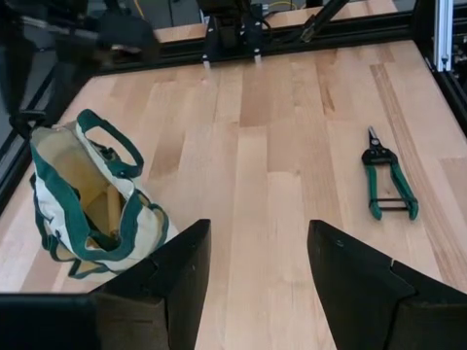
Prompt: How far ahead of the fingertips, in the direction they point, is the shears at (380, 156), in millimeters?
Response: ~330 mm

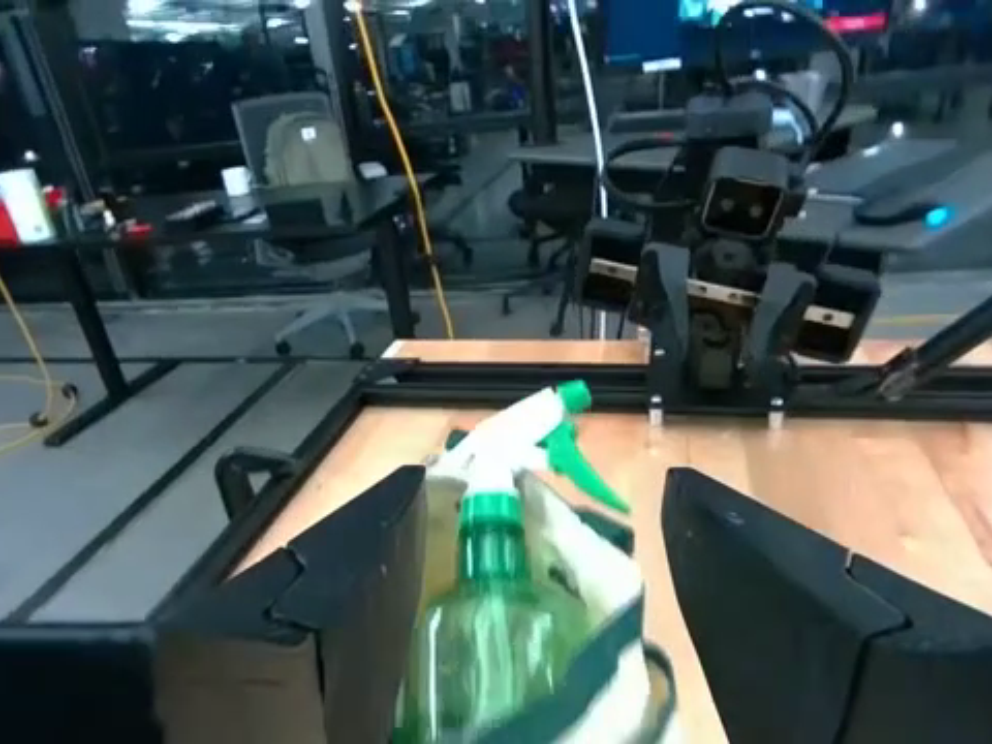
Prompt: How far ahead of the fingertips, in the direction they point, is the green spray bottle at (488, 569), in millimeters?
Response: ~139 mm

